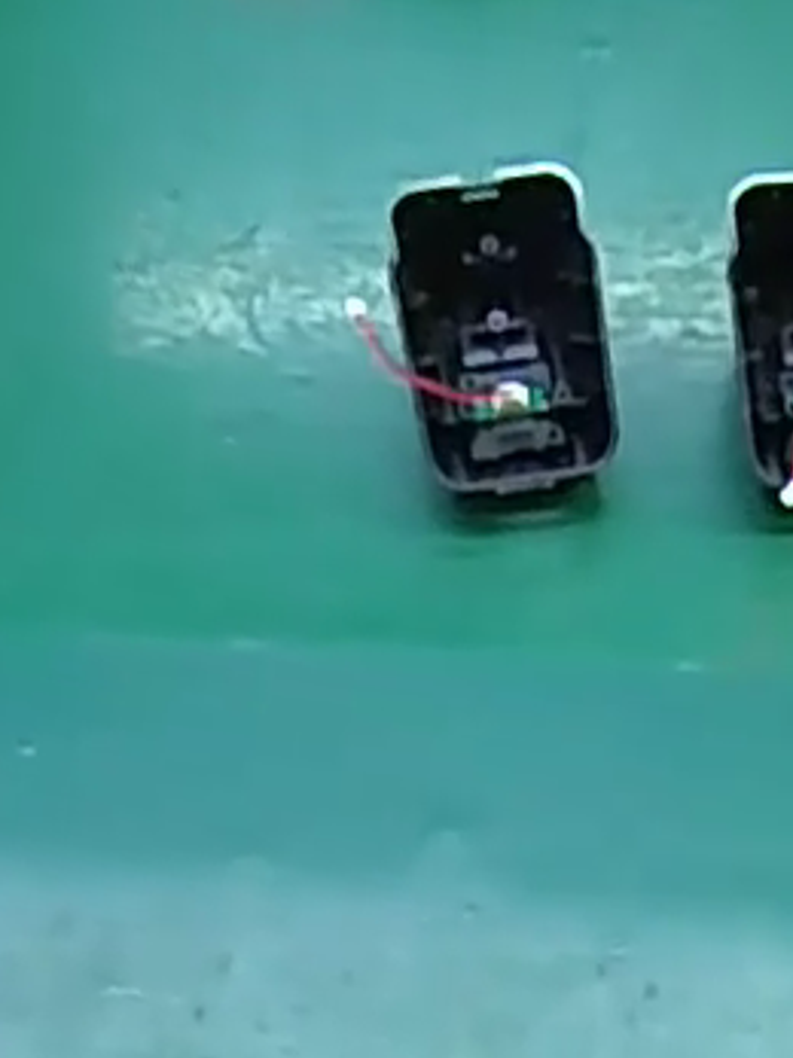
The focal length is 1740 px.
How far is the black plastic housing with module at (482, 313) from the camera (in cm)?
38.6
